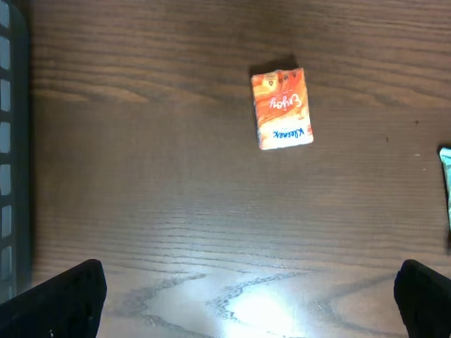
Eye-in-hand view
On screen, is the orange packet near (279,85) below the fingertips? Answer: No.
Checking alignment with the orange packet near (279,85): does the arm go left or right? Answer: Going by the photo, right.
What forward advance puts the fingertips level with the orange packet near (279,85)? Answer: 22.9 centimeters more.
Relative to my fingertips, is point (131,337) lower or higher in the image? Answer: In the image, point (131,337) appears lower than the fingertips.
